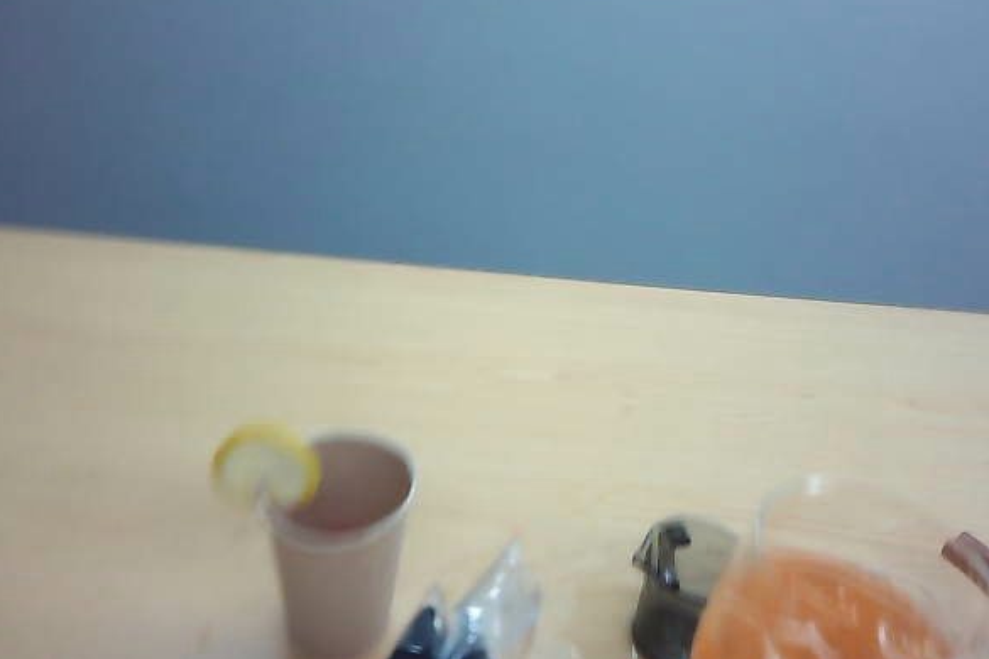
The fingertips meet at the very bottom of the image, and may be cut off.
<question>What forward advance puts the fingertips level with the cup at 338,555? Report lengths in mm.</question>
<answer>That'd be 181 mm.</answer>
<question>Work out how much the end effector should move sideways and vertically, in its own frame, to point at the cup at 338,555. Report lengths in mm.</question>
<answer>The gripper should go 71 mm left and 169 mm down.</answer>
